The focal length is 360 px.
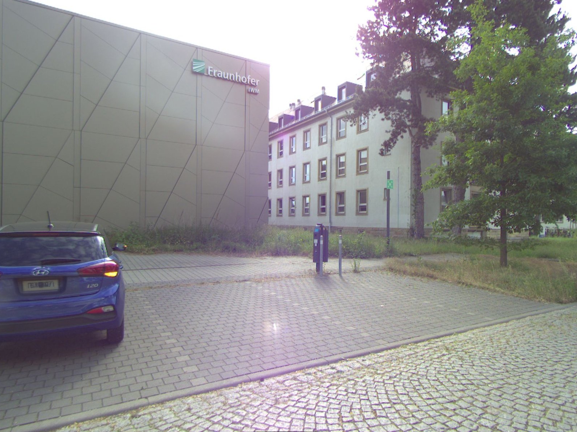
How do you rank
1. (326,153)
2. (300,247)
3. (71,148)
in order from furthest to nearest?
(326,153) → (71,148) → (300,247)

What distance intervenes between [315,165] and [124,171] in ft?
75.5

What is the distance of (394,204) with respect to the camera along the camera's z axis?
2763 centimetres

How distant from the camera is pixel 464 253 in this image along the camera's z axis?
44.8 ft

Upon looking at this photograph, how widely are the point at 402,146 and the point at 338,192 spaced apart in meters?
9.18

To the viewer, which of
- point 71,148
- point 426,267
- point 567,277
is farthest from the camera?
point 71,148

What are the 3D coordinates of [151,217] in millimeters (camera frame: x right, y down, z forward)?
(-6686, 70, 17311)

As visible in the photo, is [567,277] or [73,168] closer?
[567,277]

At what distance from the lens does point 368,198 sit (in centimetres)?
3015

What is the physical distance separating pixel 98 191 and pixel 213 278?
10462 millimetres

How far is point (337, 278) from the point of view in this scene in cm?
933

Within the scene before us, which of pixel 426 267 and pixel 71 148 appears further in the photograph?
pixel 71 148

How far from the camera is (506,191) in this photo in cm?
1032

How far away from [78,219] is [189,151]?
19.5 ft

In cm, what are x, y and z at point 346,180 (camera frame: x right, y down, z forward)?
(530, -313, 3269)

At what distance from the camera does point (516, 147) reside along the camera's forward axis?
10706mm

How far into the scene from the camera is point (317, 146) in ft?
120

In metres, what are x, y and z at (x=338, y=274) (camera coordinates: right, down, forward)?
(1.41, 1.57, 9.91)

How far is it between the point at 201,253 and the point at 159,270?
3.85 metres

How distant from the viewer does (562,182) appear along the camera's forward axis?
1120 cm

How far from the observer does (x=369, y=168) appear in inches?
1187

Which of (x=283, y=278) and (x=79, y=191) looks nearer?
(x=283, y=278)

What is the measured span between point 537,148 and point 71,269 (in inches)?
478
